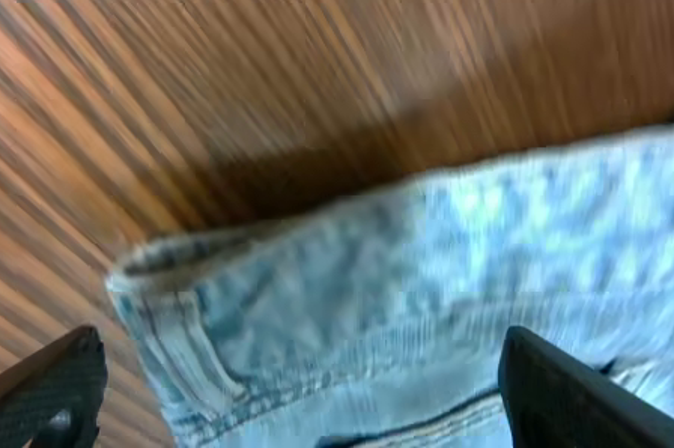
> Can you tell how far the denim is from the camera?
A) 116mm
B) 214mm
A) 116mm
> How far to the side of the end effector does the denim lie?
3mm to the right
